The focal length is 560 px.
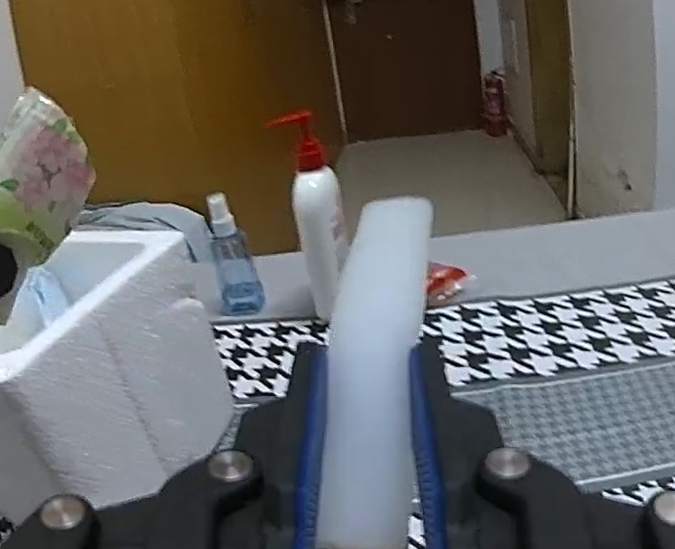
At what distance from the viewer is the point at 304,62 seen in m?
2.980

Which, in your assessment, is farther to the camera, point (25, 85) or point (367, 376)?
point (25, 85)

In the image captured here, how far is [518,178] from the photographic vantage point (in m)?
2.921

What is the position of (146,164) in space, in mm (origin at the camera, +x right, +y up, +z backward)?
(-591, 327, -1622)

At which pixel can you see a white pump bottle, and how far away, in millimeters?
(317, 224), 506 millimeters

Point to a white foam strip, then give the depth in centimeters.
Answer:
(375, 379), 12.0 centimeters

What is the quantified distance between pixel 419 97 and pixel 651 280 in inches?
142.62

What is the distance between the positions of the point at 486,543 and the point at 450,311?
0.466 m

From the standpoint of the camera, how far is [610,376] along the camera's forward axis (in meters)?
0.400

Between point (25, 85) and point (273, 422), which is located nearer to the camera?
point (273, 422)

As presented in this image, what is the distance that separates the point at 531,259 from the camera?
1.933 ft

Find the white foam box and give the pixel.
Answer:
(93, 360)

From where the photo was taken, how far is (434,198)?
9.379 feet

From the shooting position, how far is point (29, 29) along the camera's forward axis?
4.772 feet

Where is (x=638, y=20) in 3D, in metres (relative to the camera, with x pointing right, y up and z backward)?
(0.810, 0.668, -1.229)

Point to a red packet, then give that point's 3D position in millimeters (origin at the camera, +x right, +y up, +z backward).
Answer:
(448, 279), at (109, -5, -543)

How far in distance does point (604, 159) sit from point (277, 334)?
64.05 inches

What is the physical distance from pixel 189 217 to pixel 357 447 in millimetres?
1570

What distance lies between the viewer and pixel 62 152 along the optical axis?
0.174m

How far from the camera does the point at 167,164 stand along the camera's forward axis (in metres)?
1.611

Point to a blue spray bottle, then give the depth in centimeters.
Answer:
(234,269), 57.9 centimeters

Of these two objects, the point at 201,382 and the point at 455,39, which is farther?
the point at 455,39
